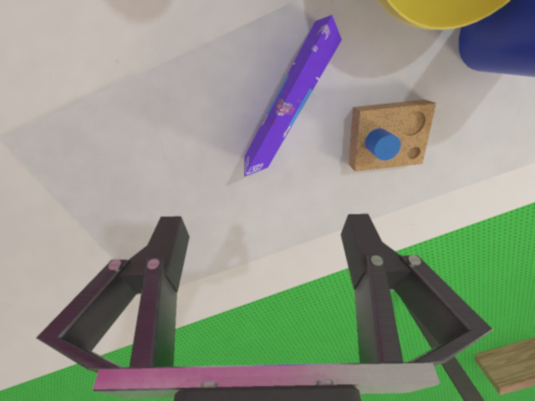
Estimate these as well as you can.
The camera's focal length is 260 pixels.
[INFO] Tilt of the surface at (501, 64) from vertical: 0°
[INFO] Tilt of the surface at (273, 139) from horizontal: 61°
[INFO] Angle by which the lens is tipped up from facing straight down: 30°
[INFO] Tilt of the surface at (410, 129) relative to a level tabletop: 1°
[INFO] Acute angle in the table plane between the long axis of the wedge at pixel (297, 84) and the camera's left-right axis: 61°
